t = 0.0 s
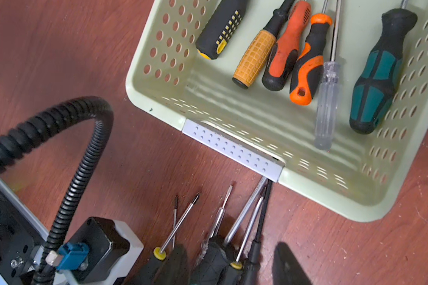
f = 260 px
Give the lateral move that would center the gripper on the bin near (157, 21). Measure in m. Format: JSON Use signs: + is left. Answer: {"left_m": 0.060}
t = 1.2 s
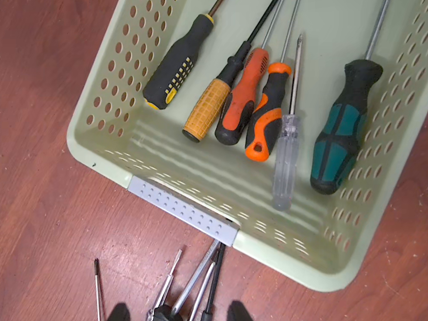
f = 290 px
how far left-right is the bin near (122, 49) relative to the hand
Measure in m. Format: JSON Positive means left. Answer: {"left_m": 0.044}
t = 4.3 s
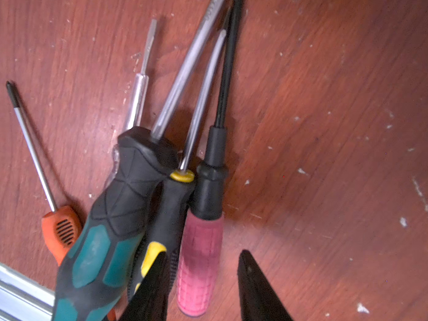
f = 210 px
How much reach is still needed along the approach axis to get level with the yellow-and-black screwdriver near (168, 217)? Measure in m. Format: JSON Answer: {"estimate_m": 0.017}
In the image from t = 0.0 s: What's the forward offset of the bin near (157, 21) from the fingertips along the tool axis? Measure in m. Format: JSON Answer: {"estimate_m": 0.167}
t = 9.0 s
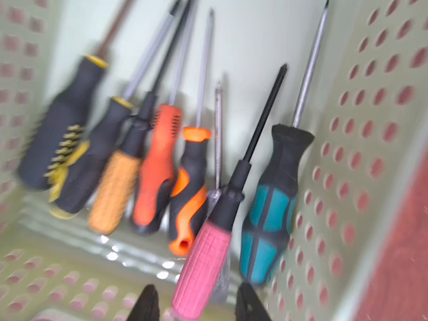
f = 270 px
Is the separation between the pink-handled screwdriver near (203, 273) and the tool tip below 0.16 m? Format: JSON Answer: {"estimate": true}
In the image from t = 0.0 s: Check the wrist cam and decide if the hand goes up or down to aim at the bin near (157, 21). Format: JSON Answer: {"estimate": "up"}
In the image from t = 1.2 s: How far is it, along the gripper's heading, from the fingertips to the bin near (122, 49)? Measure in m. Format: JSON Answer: {"estimate_m": 0.192}
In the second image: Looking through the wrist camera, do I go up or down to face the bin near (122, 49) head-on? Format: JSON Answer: {"estimate": "up"}
